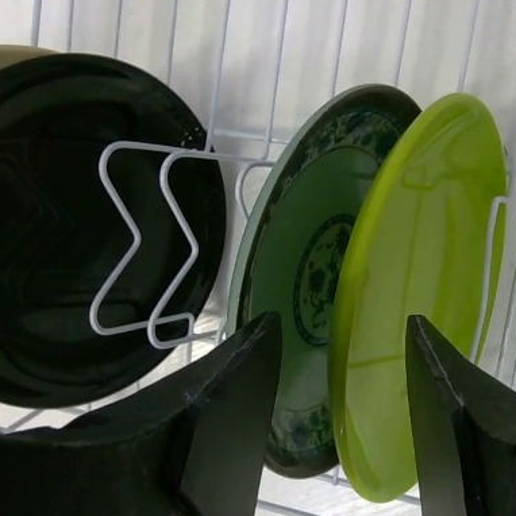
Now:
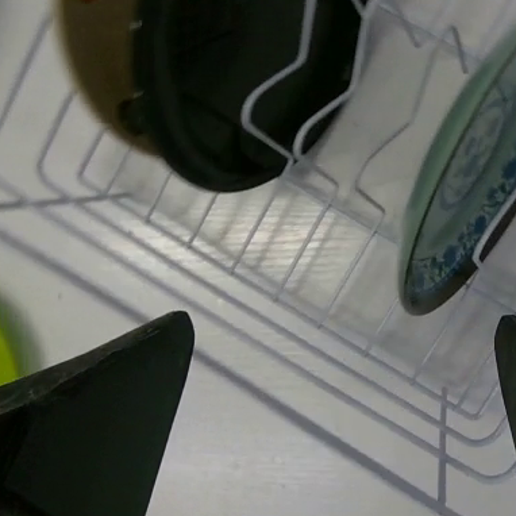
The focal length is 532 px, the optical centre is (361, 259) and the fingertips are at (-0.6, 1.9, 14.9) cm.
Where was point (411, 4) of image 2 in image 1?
[252, 112]
